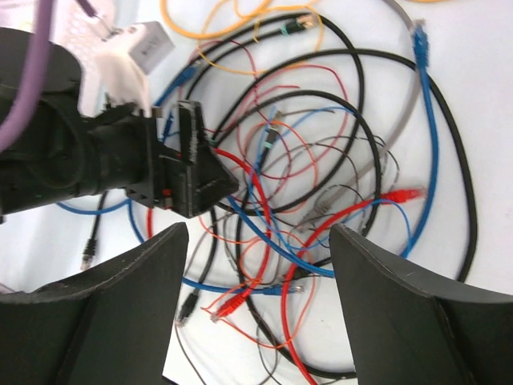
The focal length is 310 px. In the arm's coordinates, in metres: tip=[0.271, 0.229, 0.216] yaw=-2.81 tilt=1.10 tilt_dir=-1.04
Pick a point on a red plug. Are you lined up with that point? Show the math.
Red plug: pixel (403, 196)
Going straight down, the gripper lands at: (330, 240)
Offset right in the picture ≈ 0.074 m
Offset up in the picture ≈ 0.040 m
Picture right, in the arm's axes = (cos(yaw), sin(yaw)) = (cos(-2.81), sin(-2.81)) = (-0.946, -0.326)
Picture up, in the arm's axes = (-sin(yaw), cos(yaw)) = (0.326, -0.946)
Move = offset right × picture right + offset up × picture up = 0.074 × (-0.946, -0.326) + 0.040 × (0.326, -0.946) = (-0.057, -0.062) m
Goal = tip + move = (0.271, 0.229) + (-0.057, -0.062) = (0.214, 0.167) m
Length of the move = √((-0.057)² + (-0.062)²) = 0.084 m
Lined up (within 0.02 m)? 0.084 ≥ 0.02, so no
